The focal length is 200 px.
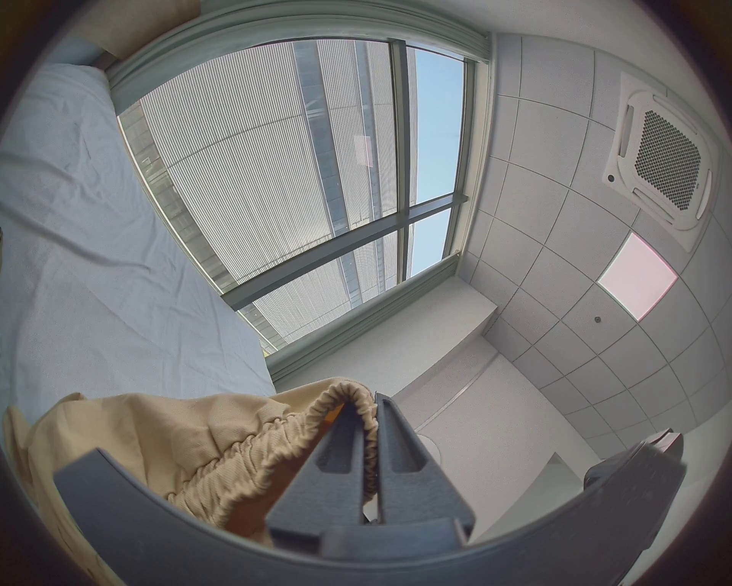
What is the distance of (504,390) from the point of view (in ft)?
7.816

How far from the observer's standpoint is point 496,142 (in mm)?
1384

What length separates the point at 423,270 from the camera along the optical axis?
8.428 ft

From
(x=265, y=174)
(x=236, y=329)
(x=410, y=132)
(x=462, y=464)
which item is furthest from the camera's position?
(x=462, y=464)

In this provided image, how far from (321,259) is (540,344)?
9.183 ft

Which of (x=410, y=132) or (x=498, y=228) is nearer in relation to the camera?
(x=410, y=132)

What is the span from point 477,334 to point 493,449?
1673 millimetres

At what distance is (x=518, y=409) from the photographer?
2.167 m

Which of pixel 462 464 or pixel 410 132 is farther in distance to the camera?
pixel 462 464

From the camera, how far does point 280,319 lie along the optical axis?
1.622 m

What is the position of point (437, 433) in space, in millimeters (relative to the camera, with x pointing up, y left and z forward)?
(-1831, -944, 2161)

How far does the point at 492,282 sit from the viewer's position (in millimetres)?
2338

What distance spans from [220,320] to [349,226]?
1169 millimetres

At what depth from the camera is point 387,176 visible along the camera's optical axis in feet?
4.897

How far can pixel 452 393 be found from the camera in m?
2.477

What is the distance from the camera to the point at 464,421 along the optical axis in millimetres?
2215

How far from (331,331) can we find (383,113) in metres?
1.912

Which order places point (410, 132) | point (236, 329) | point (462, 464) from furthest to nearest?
1. point (462, 464)
2. point (410, 132)
3. point (236, 329)

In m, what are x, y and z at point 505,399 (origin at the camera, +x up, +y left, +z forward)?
(-1.549, -2.051, 2.302)

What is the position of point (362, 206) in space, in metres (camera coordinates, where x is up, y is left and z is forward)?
(0.716, 0.023, 1.548)

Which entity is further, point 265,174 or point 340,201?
point 340,201

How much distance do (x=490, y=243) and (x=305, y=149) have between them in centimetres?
216.9

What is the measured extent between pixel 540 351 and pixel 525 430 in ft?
3.874
